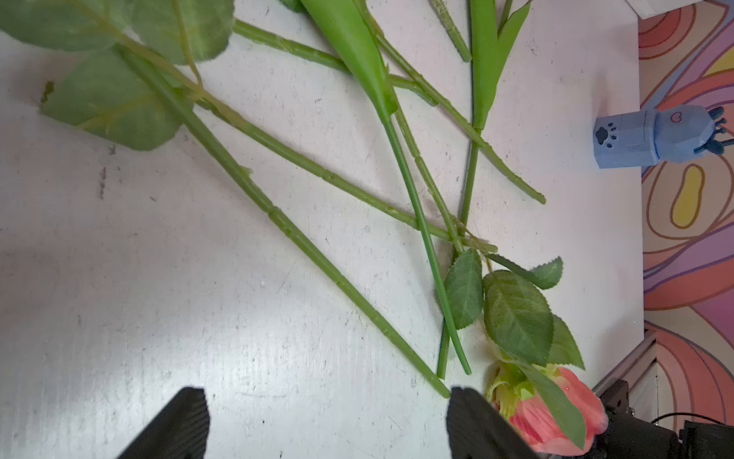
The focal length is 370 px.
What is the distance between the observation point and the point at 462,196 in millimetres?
271

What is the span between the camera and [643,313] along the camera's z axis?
0.697 metres

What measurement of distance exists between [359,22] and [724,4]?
0.718m

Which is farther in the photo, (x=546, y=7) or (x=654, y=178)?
(x=654, y=178)

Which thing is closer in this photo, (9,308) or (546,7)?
(9,308)

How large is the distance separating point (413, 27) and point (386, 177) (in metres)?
0.092

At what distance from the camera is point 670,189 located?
2.150 ft

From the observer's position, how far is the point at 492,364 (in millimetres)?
309

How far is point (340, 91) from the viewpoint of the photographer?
0.612 feet

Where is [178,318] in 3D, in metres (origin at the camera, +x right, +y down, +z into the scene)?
(-0.072, 0.032, 0.136)

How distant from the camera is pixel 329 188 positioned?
185 millimetres

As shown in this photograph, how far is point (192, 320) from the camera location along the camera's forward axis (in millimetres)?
140

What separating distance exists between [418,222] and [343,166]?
0.185 ft

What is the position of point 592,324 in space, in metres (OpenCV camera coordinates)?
(0.255, 0.099, 0.468)

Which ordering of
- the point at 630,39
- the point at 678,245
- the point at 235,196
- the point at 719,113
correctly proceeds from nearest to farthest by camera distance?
the point at 235,196
the point at 719,113
the point at 630,39
the point at 678,245

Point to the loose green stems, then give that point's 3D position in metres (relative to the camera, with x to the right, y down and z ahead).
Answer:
(296, 235), at (-0.033, 0.002, 0.169)

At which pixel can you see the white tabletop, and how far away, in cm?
(22,305), 10.2 cm

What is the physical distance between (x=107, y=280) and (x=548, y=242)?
366 millimetres

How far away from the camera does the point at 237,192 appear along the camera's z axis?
15.0 centimetres
